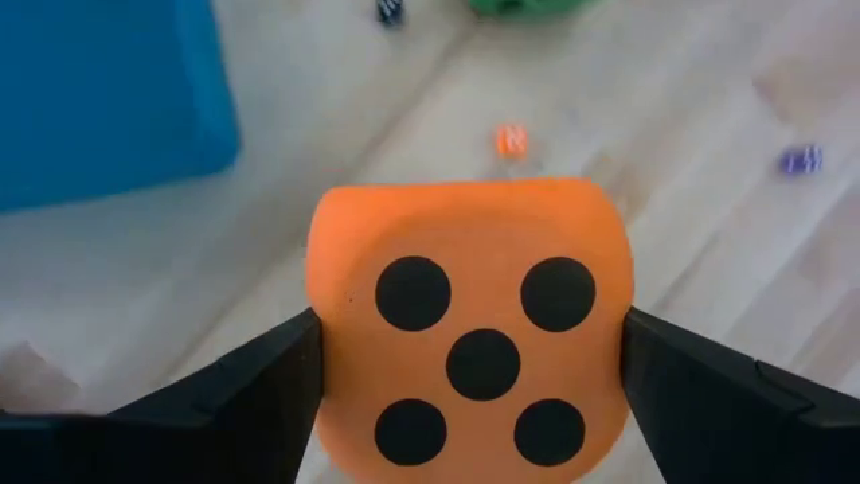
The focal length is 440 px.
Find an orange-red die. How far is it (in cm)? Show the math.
Pixel: (470, 274)
Edges: (323, 339), (621, 329)
Size in the image = √((621 - 323)² + (339 - 329)²) = 298 px
Physical size ≈ 6.8 cm
Distance from the camera = focal length × physical size / size in the image = 440 × 6.8 / 298 = 10.0 cm
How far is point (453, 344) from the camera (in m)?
0.095
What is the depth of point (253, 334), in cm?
24.5
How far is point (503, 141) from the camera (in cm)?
24.5
